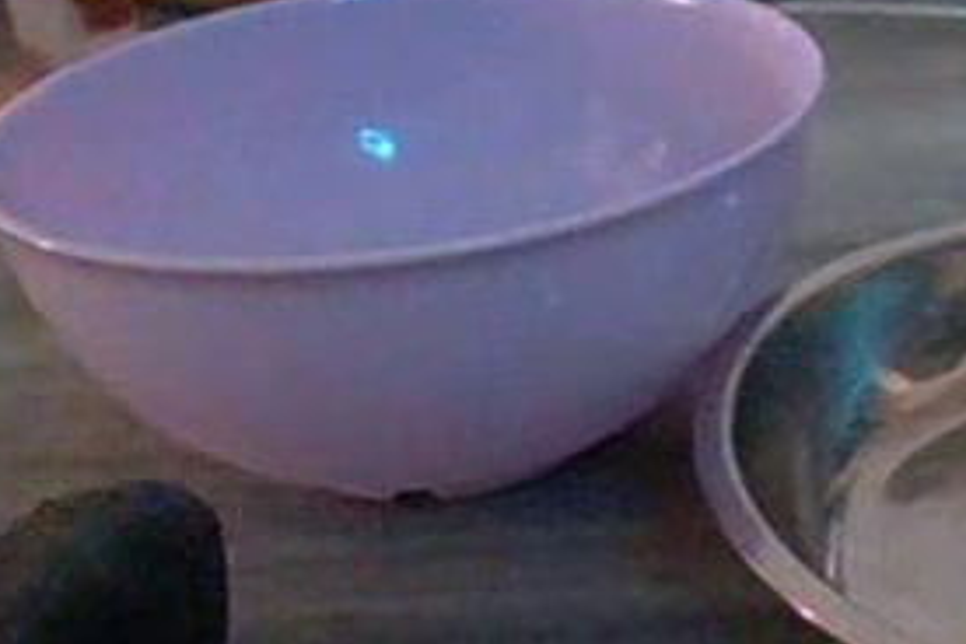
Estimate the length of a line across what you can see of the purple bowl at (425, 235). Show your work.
True span ≈ 12.0 cm
Opposite edges: (4, 254), (787, 220)
Span in the image = √((787 − 4)² + (254 − 220)²) = 784 px
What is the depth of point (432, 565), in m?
0.237
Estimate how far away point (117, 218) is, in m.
0.270
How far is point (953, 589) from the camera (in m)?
0.219
